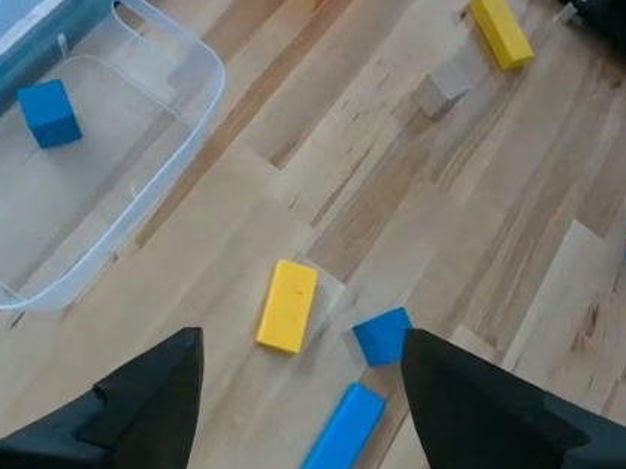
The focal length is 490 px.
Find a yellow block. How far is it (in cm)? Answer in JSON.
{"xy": [287, 303], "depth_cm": 33.2}
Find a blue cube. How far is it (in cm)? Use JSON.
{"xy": [383, 335], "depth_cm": 32.5}
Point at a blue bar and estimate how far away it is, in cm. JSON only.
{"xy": [339, 438], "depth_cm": 31.6}
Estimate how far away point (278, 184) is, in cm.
36.9
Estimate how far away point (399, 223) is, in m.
0.38
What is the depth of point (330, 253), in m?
0.36
